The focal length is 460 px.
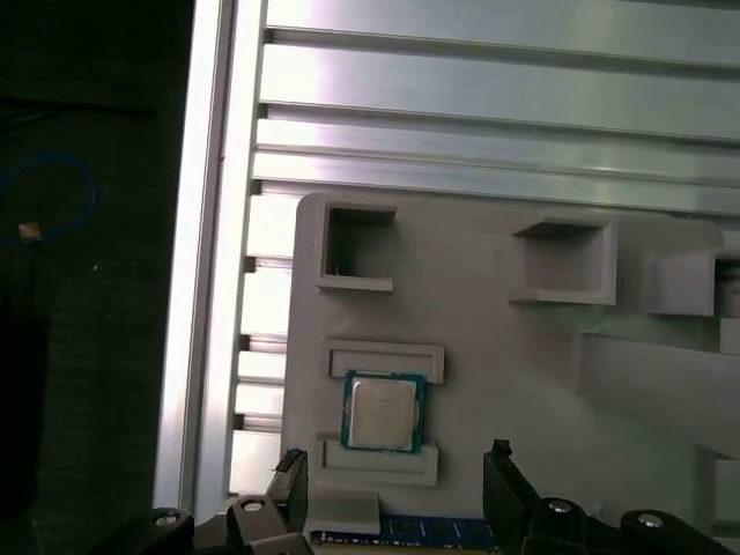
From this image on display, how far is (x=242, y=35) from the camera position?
23.9 centimetres

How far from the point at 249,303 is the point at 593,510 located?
202mm

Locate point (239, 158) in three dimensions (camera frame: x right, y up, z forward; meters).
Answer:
(-0.067, 0.065, 0.237)

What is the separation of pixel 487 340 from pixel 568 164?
103 mm

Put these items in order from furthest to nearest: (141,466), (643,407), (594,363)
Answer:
(141,466) → (594,363) → (643,407)

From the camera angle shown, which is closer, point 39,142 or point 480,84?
point 480,84

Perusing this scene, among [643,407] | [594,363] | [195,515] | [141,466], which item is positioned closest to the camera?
[643,407]

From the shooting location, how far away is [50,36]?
1.11m

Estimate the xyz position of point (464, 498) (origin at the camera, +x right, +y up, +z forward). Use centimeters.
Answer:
(4.8, -10.7, 22.6)

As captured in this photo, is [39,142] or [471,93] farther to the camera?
[39,142]

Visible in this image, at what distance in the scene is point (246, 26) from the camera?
23.9 centimetres

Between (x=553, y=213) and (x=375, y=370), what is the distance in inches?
4.20

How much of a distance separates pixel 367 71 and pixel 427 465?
0.20 meters

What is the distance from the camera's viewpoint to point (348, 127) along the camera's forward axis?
239 millimetres

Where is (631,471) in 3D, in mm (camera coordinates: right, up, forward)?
(133, -95, 229)

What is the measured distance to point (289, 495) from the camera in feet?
0.39

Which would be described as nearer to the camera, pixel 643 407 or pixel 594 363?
pixel 643 407

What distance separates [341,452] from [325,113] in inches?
6.75

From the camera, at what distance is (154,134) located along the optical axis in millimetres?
1100

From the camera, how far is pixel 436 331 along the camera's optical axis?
0.750 feet

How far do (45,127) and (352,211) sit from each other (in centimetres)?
123.9

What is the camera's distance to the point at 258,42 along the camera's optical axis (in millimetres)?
239

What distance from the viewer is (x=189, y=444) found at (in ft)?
0.76
